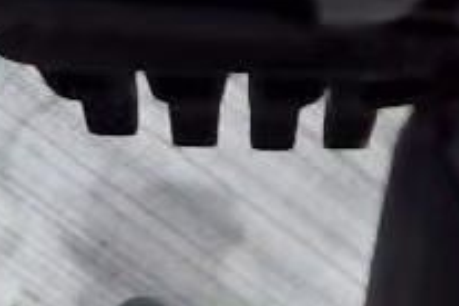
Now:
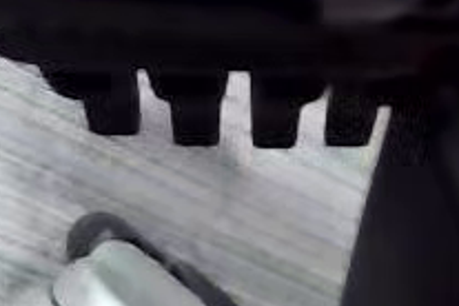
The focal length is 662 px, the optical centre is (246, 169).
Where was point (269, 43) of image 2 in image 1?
on the gripper
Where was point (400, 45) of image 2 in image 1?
on the gripper
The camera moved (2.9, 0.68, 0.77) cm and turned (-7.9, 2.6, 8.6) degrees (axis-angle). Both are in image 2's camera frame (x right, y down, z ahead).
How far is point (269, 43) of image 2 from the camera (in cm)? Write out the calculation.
Match in image 1: it moves with the camera, so can't triangulate
Estimated depth ≈ 7.0 cm
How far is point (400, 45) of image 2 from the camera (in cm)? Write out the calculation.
Match in image 1: it moves with the camera, so can't triangulate
Estimated depth ≈ 6.9 cm
